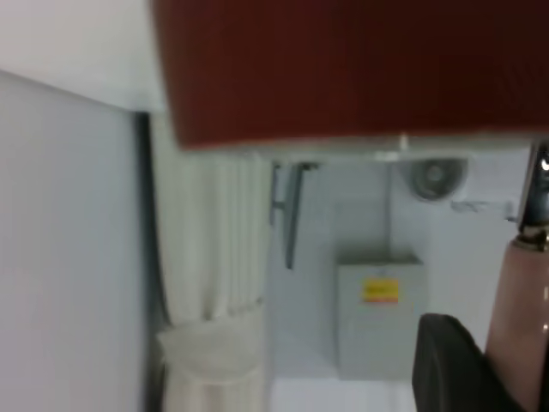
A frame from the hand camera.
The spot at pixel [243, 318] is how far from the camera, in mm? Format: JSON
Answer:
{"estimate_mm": 817}
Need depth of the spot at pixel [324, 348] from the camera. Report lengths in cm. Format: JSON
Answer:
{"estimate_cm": 301.9}
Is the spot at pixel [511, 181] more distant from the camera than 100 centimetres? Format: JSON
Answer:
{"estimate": true}
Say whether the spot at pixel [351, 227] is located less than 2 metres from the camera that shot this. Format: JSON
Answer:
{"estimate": false}
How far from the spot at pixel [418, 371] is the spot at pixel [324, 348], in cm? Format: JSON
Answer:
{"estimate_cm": 300.3}
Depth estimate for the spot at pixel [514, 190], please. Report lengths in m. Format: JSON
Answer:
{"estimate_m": 2.542}
